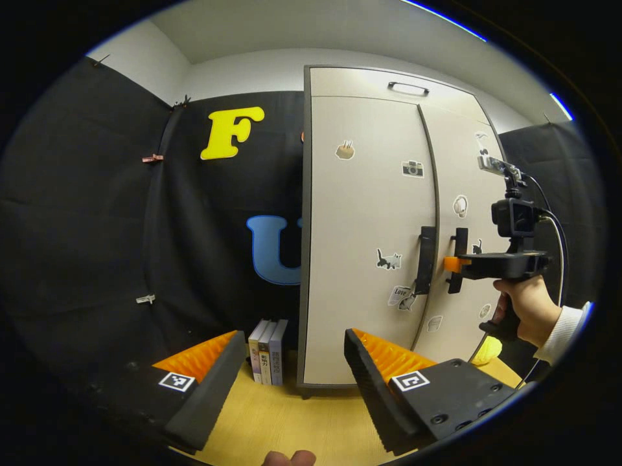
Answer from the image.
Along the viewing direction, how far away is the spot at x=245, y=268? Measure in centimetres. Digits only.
81.1
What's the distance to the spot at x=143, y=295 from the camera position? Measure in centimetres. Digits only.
63.2
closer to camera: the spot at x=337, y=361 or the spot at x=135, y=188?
spot at x=337, y=361
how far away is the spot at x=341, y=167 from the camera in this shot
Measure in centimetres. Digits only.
38.4
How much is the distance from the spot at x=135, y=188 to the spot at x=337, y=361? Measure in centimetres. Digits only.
96.6
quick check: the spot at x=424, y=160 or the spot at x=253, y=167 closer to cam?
spot at x=424, y=160
